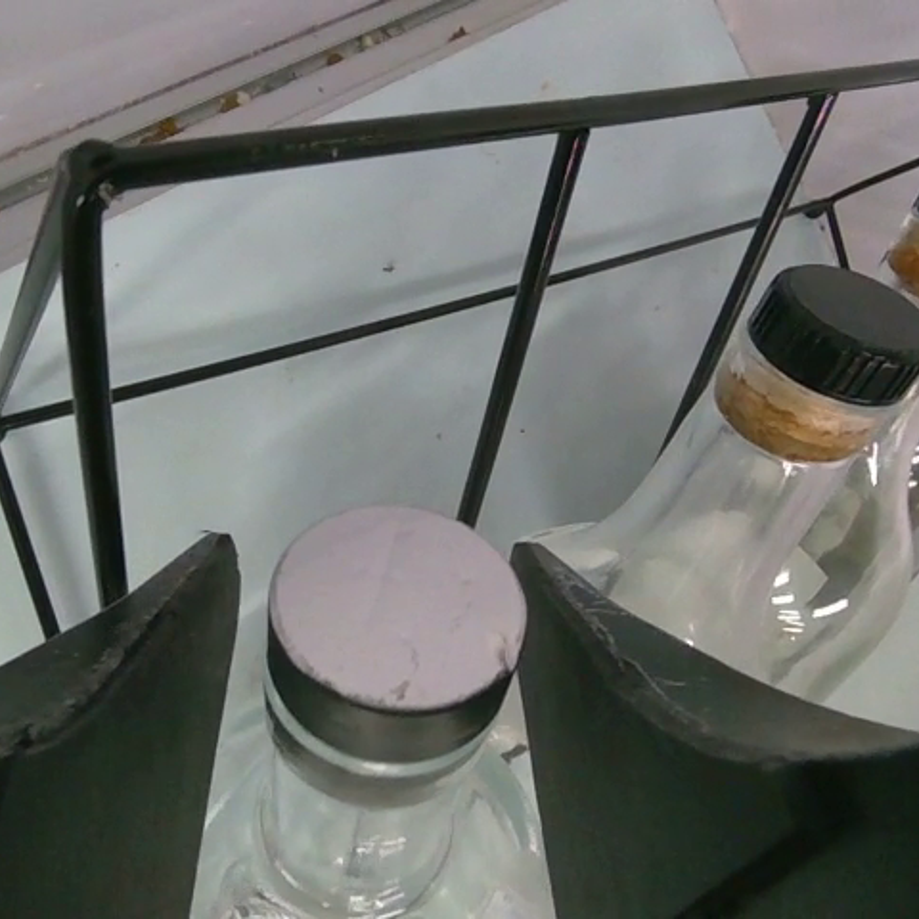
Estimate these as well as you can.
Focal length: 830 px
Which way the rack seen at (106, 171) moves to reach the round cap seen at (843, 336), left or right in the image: right.
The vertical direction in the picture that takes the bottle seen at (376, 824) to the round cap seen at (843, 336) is up.
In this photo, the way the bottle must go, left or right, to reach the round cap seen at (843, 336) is right.
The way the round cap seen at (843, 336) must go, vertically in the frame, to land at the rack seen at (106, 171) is up.
